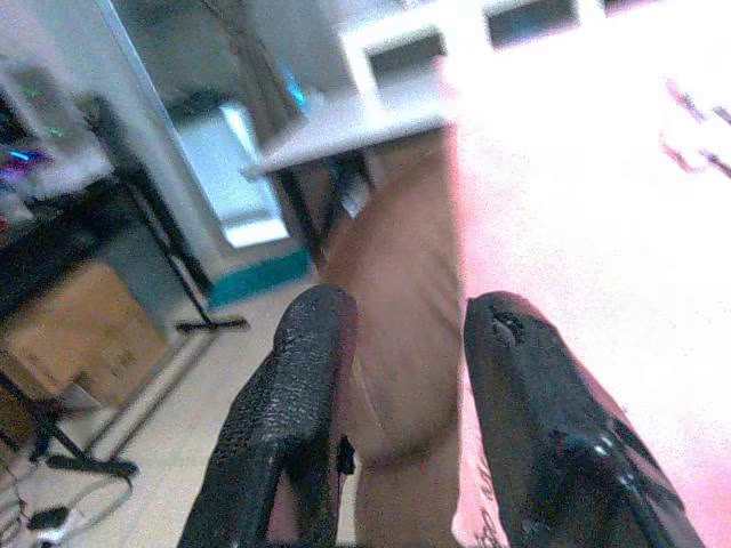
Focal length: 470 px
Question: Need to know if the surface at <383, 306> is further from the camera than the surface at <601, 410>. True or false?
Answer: True

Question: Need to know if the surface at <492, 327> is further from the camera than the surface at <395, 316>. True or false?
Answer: False

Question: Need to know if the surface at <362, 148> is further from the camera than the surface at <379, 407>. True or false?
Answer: True

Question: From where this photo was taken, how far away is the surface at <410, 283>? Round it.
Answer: ~26 in

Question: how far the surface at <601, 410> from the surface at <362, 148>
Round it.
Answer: ~35 in

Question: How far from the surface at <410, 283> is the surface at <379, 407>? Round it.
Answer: ~7 in

